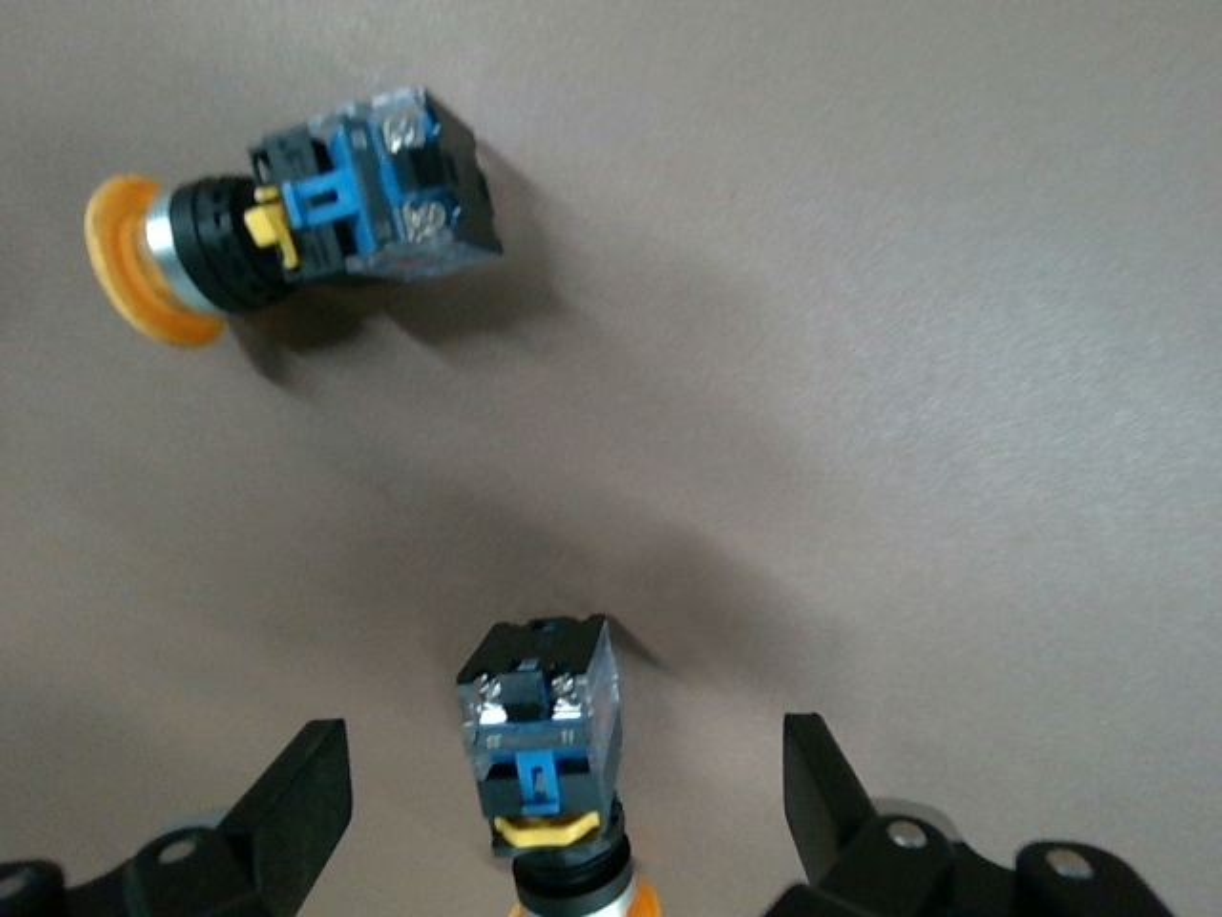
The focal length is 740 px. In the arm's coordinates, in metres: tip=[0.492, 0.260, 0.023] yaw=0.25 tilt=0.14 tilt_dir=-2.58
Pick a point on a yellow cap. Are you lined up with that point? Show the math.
Yellow cap: at (134, 281)
Where the gripper would land: (566, 730)
Error right in the image ~ -0.090 m
Error up in the image ~ 0.098 m
Image right, in the arm's axes = (cos(yaw), sin(yaw)) = (cos(0.25), sin(0.25)) = (0.969, 0.247)
Image up, in the arm's axes = (-sin(yaw), cos(yaw)) = (-0.247, 0.969)
Move = error right * image right + error up * image up = -0.090 * (0.969, 0.247) + 0.098 * (-0.247, 0.969) = (-0.111, 0.073) m
Goal = tip + move = (0.492, 0.260) + (-0.111, 0.073) = (0.381, 0.333) m
Length of the move = sqrt((-0.111)**2 + 0.073**2) = 0.133 m
Lined up (within 0.02 m)? 0.133 >= 0.02, so no
